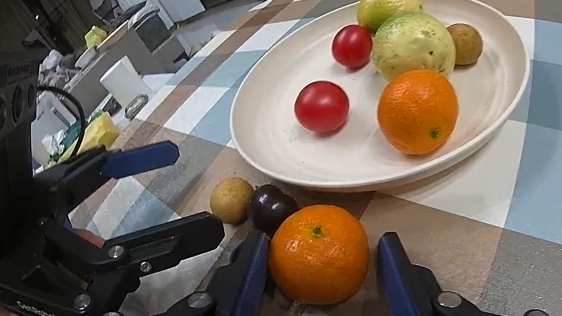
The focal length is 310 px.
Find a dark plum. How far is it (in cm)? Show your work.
Pixel: (271, 209)
Endpoints: (253, 224), (283, 192)
Apparent span = √((283 - 253)² + (224 - 192)²) = 44 px
Physical span ≈ 2.2 cm
Depth = focal length × physical span / apparent span = 310 × 2.2 / 44 = 15.5 cm
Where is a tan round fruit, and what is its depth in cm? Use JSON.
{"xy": [232, 200], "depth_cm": 16.9}
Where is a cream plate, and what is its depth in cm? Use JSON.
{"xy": [267, 130], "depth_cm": 21.9}
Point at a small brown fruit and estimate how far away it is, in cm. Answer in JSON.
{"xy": [464, 44], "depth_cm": 17.6}
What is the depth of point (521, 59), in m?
0.149
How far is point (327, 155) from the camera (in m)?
0.189
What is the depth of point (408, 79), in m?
0.144
